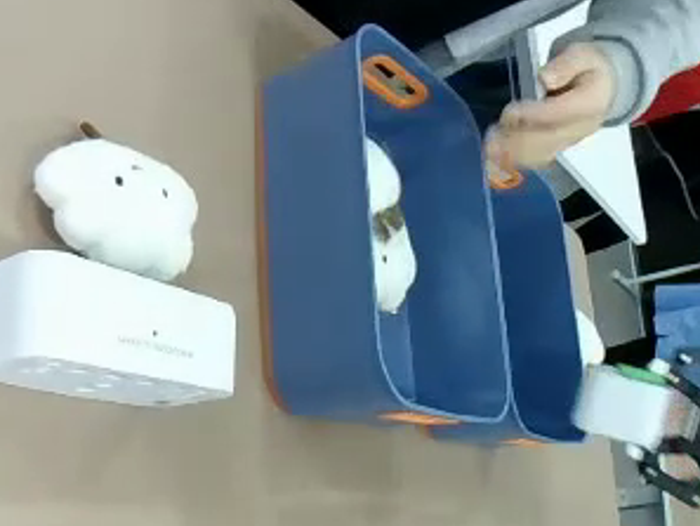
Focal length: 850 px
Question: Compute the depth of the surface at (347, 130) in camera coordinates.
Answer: It's about 22.4 inches away.

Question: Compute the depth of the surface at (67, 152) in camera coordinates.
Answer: It's about 17.1 inches away.

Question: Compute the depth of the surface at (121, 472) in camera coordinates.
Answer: It's about 17.8 inches away.

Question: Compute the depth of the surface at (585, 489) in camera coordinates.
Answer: It's about 41.6 inches away.

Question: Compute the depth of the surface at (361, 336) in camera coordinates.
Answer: It's about 20.7 inches away.

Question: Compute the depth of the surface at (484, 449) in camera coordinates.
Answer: It's about 32.8 inches away.

